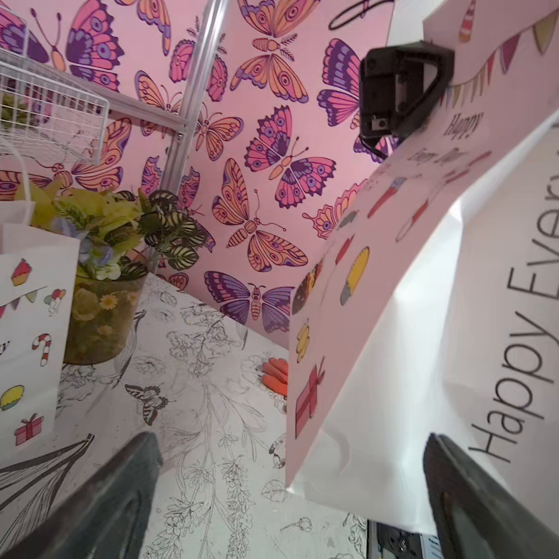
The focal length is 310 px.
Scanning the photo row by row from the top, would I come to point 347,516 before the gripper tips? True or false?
False

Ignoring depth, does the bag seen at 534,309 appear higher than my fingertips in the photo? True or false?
True

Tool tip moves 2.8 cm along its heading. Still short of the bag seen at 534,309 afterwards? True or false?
True

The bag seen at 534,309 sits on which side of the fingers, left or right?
Right

